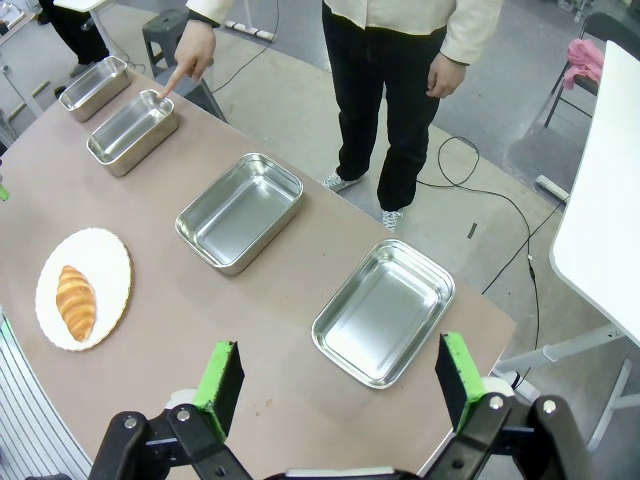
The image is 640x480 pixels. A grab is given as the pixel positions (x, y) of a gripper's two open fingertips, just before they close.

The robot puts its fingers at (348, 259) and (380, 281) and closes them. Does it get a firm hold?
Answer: Yes

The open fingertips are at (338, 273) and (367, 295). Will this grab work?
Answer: Yes

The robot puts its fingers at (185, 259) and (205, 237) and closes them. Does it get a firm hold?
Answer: Yes

